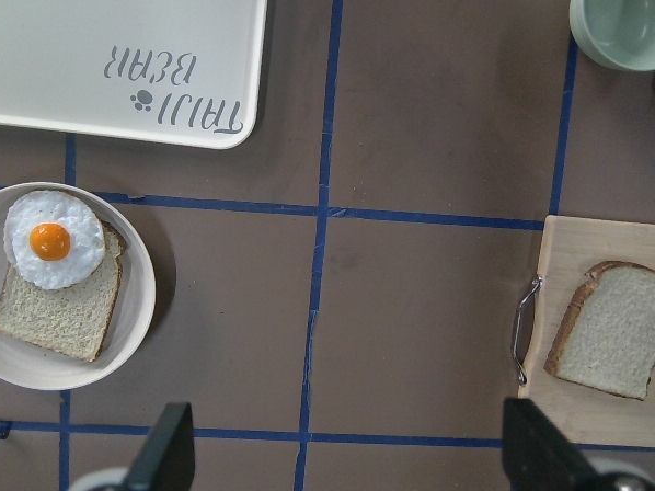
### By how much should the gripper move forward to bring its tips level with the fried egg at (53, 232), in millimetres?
About 300 mm

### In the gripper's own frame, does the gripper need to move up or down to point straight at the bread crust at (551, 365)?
Down

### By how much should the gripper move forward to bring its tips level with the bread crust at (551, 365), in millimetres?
About 345 mm

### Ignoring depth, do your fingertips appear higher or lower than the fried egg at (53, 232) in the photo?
Lower

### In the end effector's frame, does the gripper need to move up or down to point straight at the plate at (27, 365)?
Down

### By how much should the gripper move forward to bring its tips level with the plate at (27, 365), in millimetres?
About 322 mm

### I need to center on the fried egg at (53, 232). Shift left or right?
Left

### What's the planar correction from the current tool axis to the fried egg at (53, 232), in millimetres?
Left: 241 mm; up: 26 mm

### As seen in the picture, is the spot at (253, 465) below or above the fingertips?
Below

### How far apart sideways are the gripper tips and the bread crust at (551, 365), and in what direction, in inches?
Right: 9.3 in

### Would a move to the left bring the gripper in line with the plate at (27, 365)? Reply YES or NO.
YES

